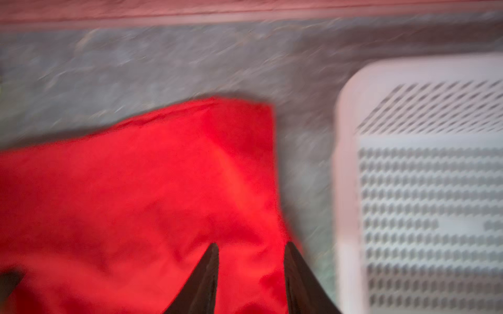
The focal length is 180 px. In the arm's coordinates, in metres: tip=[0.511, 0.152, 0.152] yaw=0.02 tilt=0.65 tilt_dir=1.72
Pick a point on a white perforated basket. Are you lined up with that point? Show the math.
White perforated basket: at (351, 163)
Where the gripper would land if lowered vertically: (256, 215)
Gap right in the image ≈ 0.074 m
Gap up in the image ≈ 0.049 m
Image right, in the arm's axes = (cos(yaw), sin(yaw)) = (cos(0.02), sin(0.02)) = (1.000, 0.020)
Image up, in the arm's axes = (-sin(yaw), cos(yaw)) = (-0.020, 1.000)
Move = gap right * image right + gap up * image up = 0.074 * (1.000, 0.020) + 0.049 * (-0.020, 1.000) = (0.073, 0.050) m
New position = tip + move = (0.511, 0.152) + (0.073, 0.050) = (0.584, 0.202) m
Length of the move = sqrt(0.073^2 + 0.050^2) = 0.088 m
Lined up (within 0.02 m)? 0.088 >= 0.02, so no
